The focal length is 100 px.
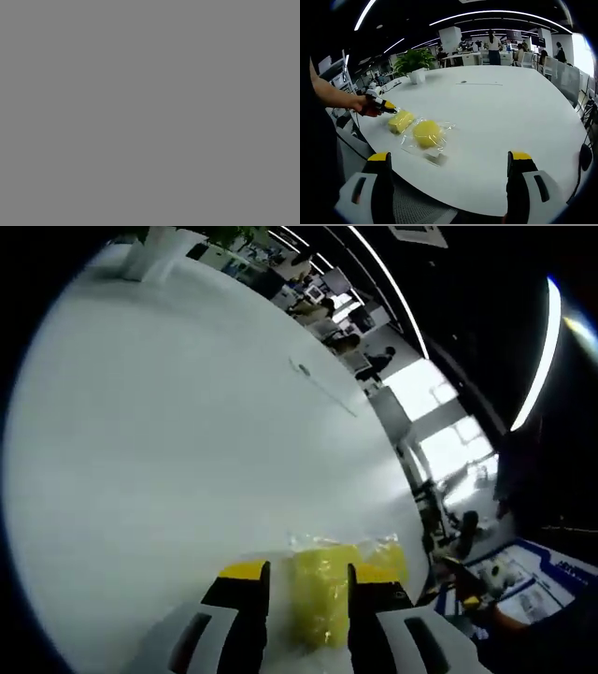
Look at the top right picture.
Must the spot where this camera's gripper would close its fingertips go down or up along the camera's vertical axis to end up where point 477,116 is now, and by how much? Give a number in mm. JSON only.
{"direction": "up", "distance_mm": 33}

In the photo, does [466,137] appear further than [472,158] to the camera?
Yes

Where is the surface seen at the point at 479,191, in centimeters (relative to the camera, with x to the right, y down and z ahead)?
(5.8, 15.9, 13.8)

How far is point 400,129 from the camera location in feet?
1.053

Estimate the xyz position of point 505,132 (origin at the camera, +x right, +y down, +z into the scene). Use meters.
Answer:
(0.157, 0.063, 0.242)

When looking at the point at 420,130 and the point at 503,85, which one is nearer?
the point at 420,130

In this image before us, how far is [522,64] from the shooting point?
1792 mm

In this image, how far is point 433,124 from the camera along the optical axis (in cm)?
27.3

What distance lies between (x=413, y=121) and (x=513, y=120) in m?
0.368

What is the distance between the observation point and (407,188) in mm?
160

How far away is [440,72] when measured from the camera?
3.415ft

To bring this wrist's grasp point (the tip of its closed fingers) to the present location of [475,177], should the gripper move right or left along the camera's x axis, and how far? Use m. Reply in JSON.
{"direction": "right", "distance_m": 0.043}

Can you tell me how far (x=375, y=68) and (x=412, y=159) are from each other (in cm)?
663.1

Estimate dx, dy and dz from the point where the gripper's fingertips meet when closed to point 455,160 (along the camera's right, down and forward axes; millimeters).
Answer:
(2, 65, 83)

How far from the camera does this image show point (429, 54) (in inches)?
30.15

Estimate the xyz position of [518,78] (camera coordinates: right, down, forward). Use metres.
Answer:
(0.488, -0.227, 0.543)

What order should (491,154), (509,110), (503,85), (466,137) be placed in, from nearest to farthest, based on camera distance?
(491,154)
(466,137)
(509,110)
(503,85)

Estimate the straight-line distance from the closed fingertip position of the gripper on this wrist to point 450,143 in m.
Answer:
0.135

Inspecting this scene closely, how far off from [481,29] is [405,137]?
6.835m

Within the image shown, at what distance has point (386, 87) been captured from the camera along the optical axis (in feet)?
3.867

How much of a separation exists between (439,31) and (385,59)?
3842 mm

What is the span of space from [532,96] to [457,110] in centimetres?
37.3

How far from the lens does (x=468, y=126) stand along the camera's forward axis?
295 millimetres

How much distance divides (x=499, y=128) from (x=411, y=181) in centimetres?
27.9

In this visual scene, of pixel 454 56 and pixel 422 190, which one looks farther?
pixel 454 56

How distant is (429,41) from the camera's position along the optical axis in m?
4.877

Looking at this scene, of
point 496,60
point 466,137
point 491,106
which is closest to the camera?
point 466,137
